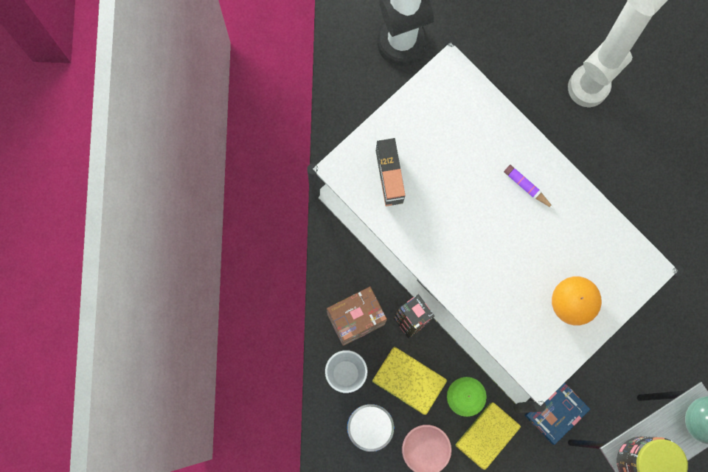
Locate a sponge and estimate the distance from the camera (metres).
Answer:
[487, 436], 1.909 metres

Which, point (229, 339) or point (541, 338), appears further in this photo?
point (229, 339)

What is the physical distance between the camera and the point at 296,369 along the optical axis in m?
2.872

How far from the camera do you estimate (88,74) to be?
117.51 inches

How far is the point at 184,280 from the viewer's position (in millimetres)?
2250

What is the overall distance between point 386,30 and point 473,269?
0.493 m

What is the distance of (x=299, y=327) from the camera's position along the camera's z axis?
288.9 centimetres

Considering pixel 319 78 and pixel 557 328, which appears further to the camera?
pixel 319 78

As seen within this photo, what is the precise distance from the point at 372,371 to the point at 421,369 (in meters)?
0.087

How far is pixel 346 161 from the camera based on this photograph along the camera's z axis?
1.800 metres

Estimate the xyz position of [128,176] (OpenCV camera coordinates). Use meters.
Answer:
(-0.319, -0.084, 1.637)

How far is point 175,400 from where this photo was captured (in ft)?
7.127

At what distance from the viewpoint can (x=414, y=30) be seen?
6.321ft

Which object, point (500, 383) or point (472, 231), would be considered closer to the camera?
point (472, 231)

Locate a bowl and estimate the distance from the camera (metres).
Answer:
[426,449], 1.935 metres

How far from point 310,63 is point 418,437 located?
52.67 inches

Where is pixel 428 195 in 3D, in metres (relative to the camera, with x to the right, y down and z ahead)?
(0.116, -0.062, 1.793)

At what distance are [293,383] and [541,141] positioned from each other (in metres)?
1.257

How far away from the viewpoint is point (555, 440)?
6.296ft
